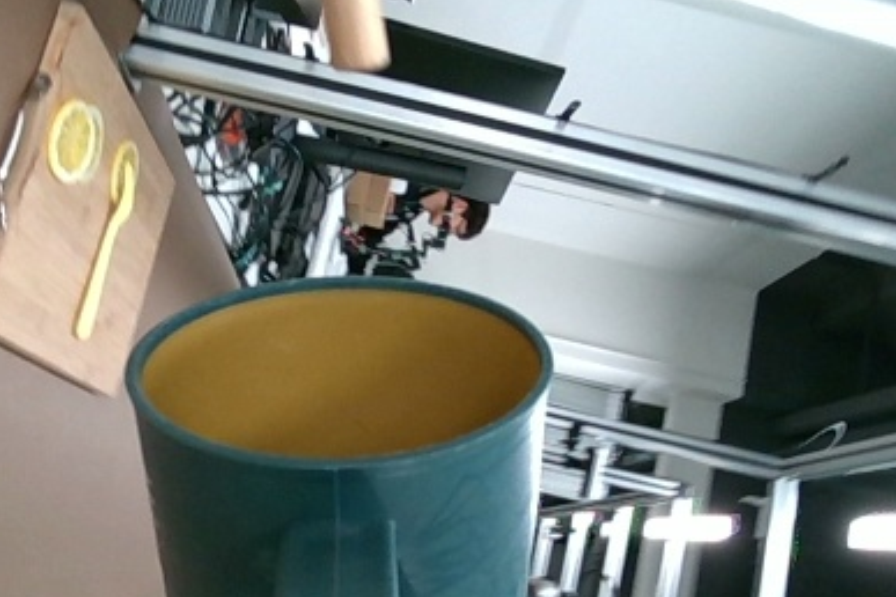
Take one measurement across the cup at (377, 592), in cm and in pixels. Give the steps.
Physical span ≈ 6.8 cm
Endpoints: (167, 592), (524, 592)
Apparent span = 524 − 167 = 357 px
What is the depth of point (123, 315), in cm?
88.3
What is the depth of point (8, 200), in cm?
60.3
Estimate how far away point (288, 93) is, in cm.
75.8
